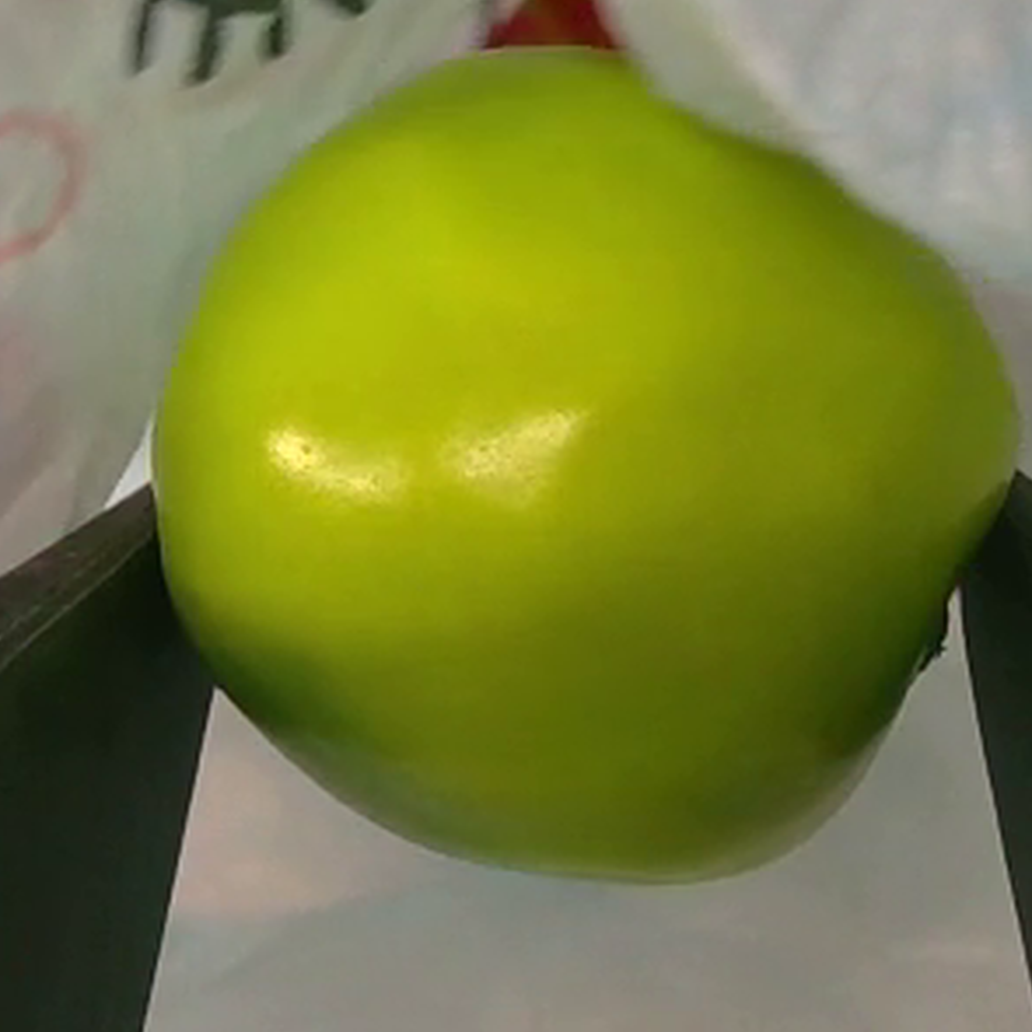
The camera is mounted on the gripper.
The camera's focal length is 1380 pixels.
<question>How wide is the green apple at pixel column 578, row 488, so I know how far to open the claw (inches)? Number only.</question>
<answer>2.8</answer>
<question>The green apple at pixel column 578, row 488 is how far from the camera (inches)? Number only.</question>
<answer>4.1</answer>
